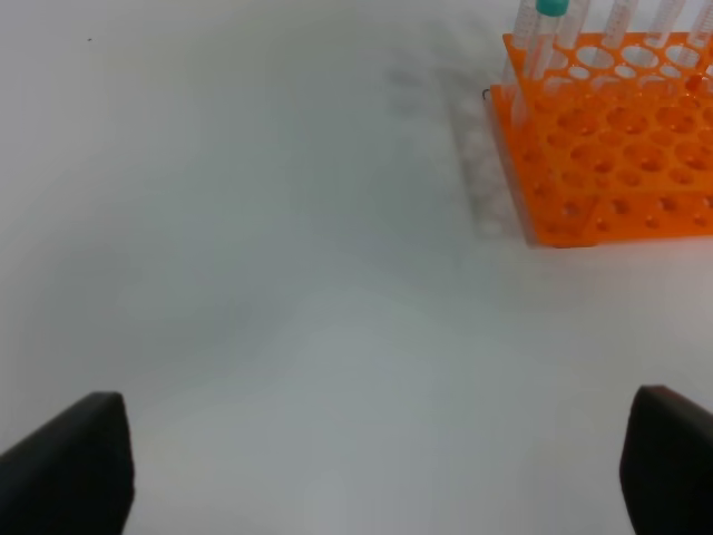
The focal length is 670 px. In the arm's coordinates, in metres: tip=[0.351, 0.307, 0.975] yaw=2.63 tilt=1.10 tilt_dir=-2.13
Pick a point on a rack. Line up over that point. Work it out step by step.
Rack: pixel (607, 134)
Spot straight below the gripper: below the image
Offset right in the image ≈ 0.151 m
Offset up in the image ≈ 0.254 m
Image right, in the arm's axes = (cos(yaw), sin(yaw)) = (cos(2.63), sin(2.63)) = (-0.872, 0.490)
Image up, in the arm's axes = (-sin(yaw), cos(yaw)) = (-0.490, -0.872)
Move = offset right · image right + offset up · image up = 0.151 · (-0.872, 0.490) + 0.254 · (-0.490, -0.872) = (-0.256, -0.147) m
New position = tip + move = (0.351, 0.307) + (-0.256, -0.147) = (0.095, 0.160) m
Distance to move = √((-0.256)² + (-0.147)²) = 0.295 m
Lined up already (within 0.02 m)? 0.295 ≥ 0.02, so no
